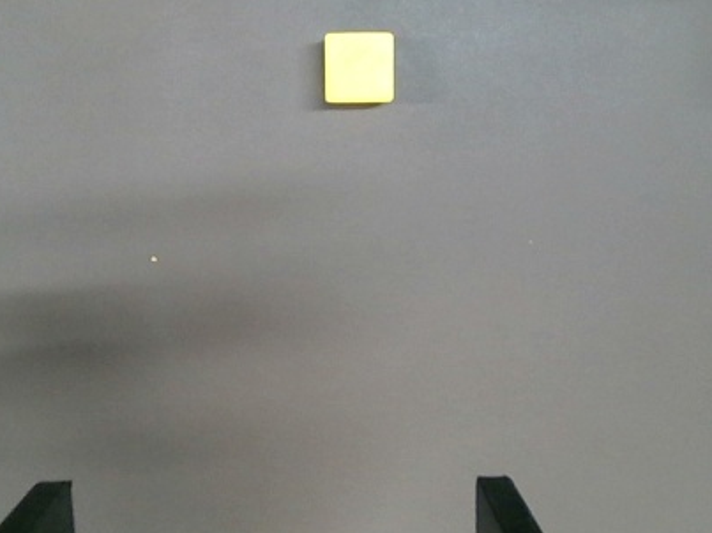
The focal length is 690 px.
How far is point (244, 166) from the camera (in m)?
0.55
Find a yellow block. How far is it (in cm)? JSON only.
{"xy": [357, 55], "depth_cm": 49.8}
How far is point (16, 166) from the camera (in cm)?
55.3
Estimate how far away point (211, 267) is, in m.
0.57
